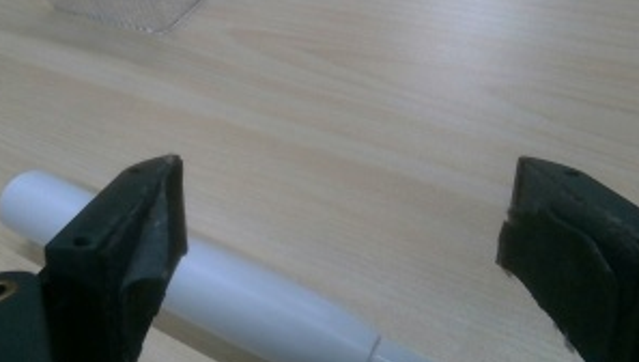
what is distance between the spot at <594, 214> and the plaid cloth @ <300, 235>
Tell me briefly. I can't find the plaid cloth in this picture.
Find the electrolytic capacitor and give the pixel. I can't spot any electrolytic capacitor.
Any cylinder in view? yes
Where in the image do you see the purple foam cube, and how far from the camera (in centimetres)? I can't answer that: there isn't a purple foam cube in the photo.
